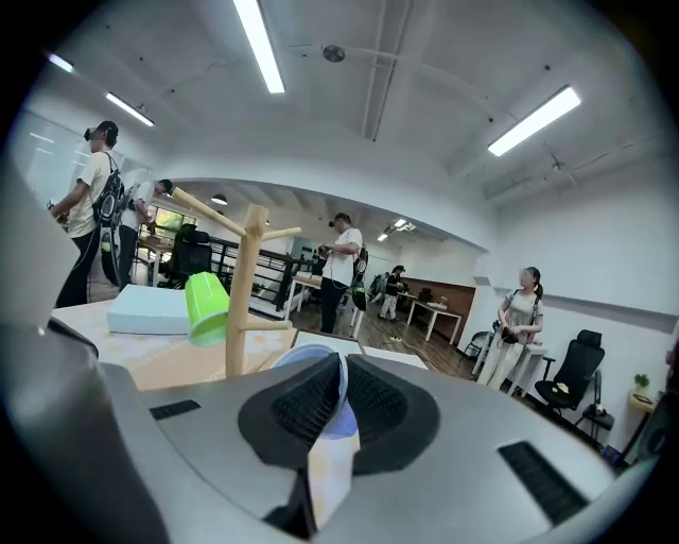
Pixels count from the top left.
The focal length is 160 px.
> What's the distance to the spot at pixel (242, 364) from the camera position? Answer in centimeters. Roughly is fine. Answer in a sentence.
From the viewpoint of this photo, the spot at pixel (242, 364) is 16cm away.
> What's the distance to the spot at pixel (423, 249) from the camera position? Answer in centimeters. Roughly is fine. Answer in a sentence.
From the viewpoint of this photo, the spot at pixel (423, 249) is 508cm away.
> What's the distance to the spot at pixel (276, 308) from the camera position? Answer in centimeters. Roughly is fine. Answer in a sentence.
From the viewpoint of this photo, the spot at pixel (276, 308) is 270cm away.
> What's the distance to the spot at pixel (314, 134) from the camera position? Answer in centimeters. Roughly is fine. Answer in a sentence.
From the viewpoint of this photo, the spot at pixel (314, 134) is 242cm away.
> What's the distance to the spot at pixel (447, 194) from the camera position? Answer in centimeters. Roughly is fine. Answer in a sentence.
From the viewpoint of this photo, the spot at pixel (447, 194) is 256cm away.
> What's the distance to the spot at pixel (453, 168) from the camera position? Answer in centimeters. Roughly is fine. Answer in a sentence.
From the viewpoint of this photo, the spot at pixel (453, 168) is 242cm away.
